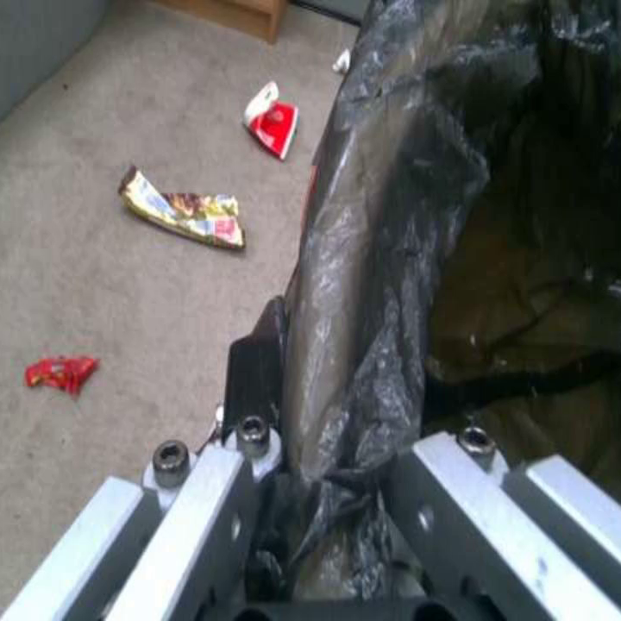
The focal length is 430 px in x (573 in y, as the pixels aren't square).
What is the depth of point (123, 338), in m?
0.519
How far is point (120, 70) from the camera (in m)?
0.879
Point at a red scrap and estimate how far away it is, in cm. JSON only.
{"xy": [60, 373], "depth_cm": 47.2}
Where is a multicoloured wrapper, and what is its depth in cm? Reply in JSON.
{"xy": [185, 211], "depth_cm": 65.2}
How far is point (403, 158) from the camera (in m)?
0.117
